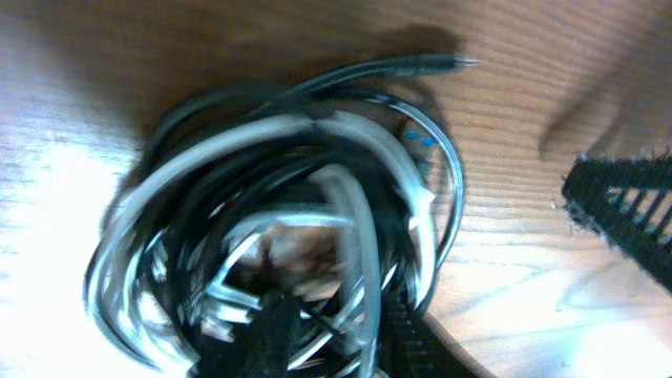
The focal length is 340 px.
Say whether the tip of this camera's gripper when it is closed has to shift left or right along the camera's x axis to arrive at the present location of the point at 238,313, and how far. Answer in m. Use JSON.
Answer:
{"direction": "left", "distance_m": 0.035}

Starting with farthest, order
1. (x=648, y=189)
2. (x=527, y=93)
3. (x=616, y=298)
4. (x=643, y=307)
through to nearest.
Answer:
(x=643, y=307) → (x=616, y=298) → (x=527, y=93) → (x=648, y=189)

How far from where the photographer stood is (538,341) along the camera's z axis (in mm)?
277

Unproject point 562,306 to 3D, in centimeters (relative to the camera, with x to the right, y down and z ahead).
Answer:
(17.2, 8.9, 26.0)

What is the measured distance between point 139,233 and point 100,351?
5.7 cm

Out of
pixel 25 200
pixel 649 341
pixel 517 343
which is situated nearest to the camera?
pixel 25 200

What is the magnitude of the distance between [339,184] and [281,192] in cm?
1.9

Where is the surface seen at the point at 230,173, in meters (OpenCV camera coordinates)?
(-0.032, -0.005, 0.100)

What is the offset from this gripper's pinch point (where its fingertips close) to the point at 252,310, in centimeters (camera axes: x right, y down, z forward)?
(-3.1, 1.1, 3.1)

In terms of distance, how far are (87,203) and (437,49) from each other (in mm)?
117

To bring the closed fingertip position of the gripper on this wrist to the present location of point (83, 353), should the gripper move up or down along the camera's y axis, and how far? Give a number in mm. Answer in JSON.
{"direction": "down", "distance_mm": 24}

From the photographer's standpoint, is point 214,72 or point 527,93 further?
point 527,93

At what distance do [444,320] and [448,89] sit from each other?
0.464 feet

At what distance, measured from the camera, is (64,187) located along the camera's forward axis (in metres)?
0.09

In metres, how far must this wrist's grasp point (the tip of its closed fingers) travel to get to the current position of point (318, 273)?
0.05

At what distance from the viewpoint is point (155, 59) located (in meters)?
0.09

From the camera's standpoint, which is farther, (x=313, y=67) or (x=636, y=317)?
(x=636, y=317)

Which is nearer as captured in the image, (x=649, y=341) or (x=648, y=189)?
(x=648, y=189)

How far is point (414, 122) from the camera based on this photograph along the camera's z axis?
122 millimetres

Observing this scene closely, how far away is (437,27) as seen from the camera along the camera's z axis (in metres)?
0.11

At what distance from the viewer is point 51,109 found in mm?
82

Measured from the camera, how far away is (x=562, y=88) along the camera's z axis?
5.73 inches

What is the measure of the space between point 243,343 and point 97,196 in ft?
0.21

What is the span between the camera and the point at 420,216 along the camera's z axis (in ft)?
0.41

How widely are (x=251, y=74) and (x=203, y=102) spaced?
0.61 inches

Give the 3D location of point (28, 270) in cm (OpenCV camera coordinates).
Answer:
(-9.0, 2.3, 9.8)

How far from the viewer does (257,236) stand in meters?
0.12
